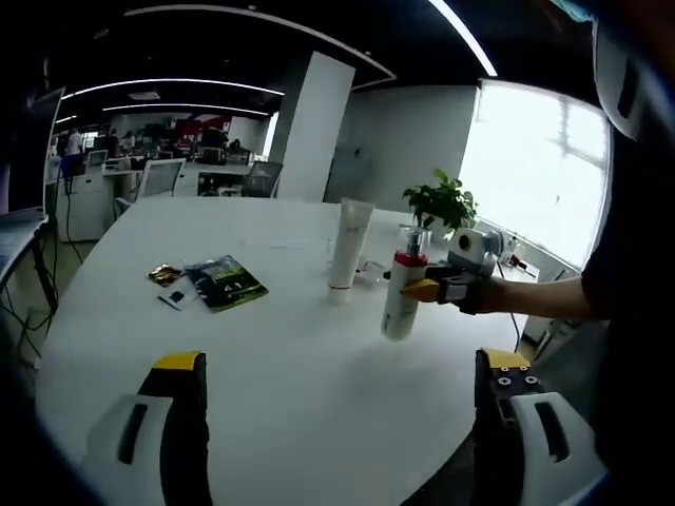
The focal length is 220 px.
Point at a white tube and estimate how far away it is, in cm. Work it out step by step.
Position in the image: (354, 213)
Edges: (334, 247), (360, 253)
Span in the image = √((360 - 334)² + (253 - 247)²) = 27 px
Actual span ≈ 4.4 cm
Distance from the camera = focal length × actual span / span in the image = 220 × 4.4 / 27 = 35.9 cm
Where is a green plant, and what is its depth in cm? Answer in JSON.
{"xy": [444, 202], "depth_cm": 94.8}
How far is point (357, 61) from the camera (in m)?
2.551
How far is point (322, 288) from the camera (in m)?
0.437
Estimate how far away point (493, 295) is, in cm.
29.6
